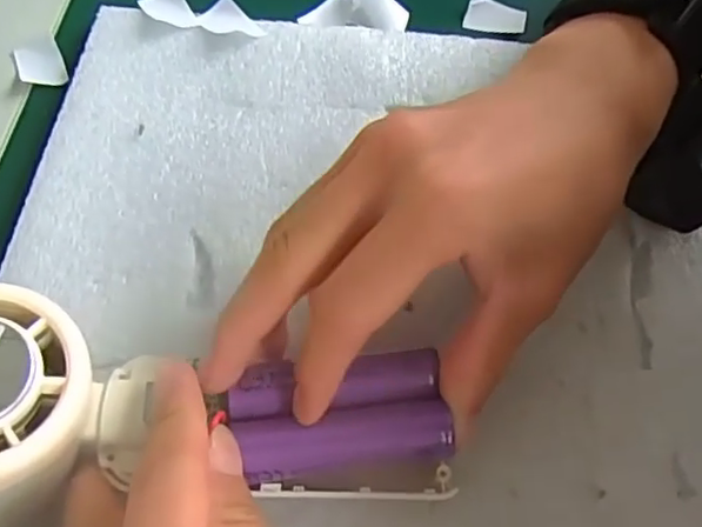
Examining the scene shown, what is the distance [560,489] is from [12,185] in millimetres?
243

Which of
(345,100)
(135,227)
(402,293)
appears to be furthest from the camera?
(345,100)

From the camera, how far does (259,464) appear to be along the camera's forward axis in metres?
0.205

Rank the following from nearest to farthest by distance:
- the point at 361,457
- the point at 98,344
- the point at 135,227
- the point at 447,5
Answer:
the point at 361,457, the point at 98,344, the point at 135,227, the point at 447,5

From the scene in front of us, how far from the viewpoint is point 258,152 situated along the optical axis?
0.964ft

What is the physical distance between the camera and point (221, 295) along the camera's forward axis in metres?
0.258

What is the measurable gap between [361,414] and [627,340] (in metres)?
0.107

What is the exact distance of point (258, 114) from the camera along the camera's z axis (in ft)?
0.997

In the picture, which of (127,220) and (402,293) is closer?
(402,293)

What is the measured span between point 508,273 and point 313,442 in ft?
0.246

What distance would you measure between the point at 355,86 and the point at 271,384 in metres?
0.152

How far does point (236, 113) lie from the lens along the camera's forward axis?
1.000 feet

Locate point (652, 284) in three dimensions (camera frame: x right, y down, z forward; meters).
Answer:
(0.113, 0.008, 0.270)

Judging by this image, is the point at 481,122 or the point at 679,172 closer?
the point at 481,122

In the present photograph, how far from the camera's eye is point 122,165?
0.939 feet

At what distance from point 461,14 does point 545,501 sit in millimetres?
242

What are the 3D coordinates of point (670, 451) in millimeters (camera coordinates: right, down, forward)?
(106, 62, 239)

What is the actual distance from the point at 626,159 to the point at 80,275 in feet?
0.632

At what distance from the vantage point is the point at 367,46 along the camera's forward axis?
0.323 m

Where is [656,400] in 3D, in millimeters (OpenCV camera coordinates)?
(105, 47, 247)

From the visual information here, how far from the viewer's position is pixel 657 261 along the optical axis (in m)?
0.274

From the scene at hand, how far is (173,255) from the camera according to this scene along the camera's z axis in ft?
0.883

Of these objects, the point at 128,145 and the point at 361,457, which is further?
the point at 128,145
